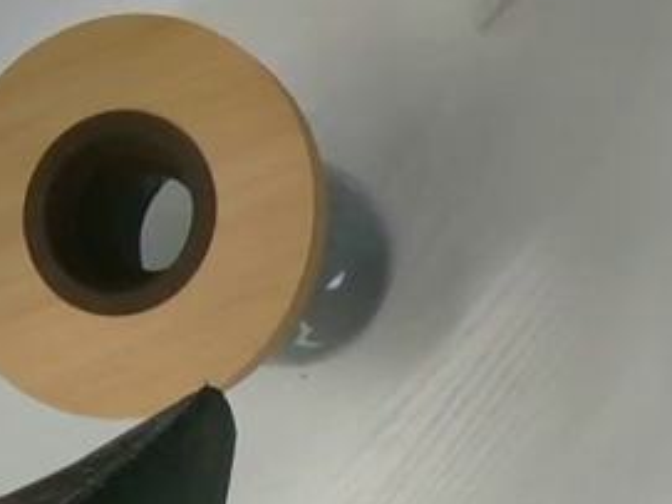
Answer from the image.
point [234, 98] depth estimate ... 11.5 inches.
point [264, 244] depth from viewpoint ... 11.1 inches.
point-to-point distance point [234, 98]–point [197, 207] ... 1.3 inches.
